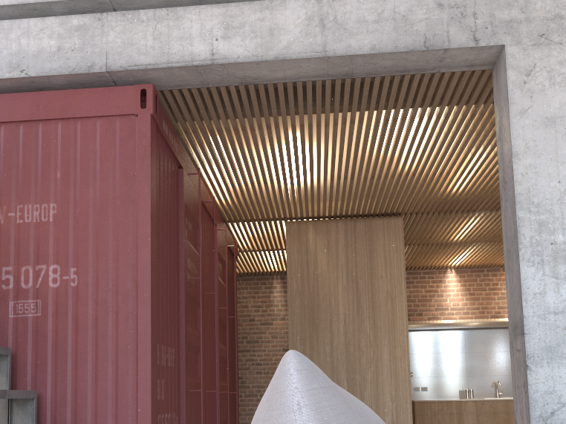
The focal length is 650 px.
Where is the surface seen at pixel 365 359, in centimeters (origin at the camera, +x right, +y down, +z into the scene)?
(103, 180, 790)

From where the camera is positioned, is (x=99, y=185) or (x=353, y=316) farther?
(x=353, y=316)

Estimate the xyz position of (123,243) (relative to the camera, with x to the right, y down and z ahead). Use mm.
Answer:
(-1110, 220, 4533)

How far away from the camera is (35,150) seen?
15.7ft

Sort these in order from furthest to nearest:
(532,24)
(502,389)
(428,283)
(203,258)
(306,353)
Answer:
1. (428,283)
2. (502,389)
3. (306,353)
4. (203,258)
5. (532,24)

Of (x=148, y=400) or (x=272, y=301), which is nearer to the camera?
(x=148, y=400)

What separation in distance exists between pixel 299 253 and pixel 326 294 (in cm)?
62

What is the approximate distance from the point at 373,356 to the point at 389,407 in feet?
2.15

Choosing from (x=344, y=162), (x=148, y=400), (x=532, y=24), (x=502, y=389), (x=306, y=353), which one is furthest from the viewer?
(x=502, y=389)

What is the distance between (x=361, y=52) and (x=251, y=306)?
26.4 ft

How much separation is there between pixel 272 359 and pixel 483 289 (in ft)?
13.4

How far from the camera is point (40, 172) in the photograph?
186 inches

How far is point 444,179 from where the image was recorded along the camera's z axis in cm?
725

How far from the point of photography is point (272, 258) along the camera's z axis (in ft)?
36.2

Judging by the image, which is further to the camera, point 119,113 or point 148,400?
point 119,113

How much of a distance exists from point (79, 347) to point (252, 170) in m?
3.58

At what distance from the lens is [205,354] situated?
6528 mm

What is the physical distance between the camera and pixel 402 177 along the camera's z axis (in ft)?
23.9

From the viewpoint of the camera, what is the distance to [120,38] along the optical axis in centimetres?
483

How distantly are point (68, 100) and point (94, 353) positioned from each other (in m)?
1.84

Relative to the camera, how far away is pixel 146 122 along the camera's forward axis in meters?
4.75

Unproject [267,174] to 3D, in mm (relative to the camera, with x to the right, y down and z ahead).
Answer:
(-184, -420, 7611)

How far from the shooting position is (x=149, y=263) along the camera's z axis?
4.46 metres
